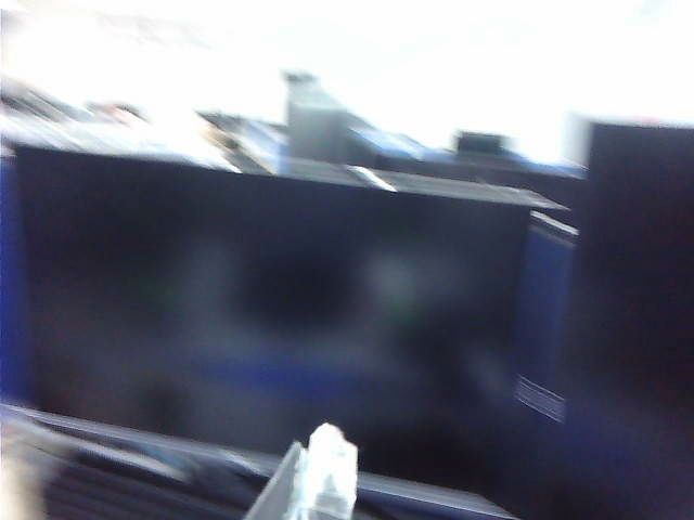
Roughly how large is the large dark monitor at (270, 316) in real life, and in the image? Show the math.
Real size ~ 56.1 cm
Endpoints: (29, 293), (509, 339)
Apparent size = sqrt((509 - 29)**2 + (339 - 293)**2) = 482 px
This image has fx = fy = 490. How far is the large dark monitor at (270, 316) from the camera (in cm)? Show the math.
Depth = focal length * real size / apparent size = 490 * 56.1 / 482 = 57.0 cm
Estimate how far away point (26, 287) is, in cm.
59.3
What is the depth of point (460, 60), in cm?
232.4
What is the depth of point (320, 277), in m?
0.540
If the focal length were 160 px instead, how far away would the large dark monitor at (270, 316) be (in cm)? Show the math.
Depth = focal length * real size / apparent size = 160 * 56.1 / 482 = 18.6 cm
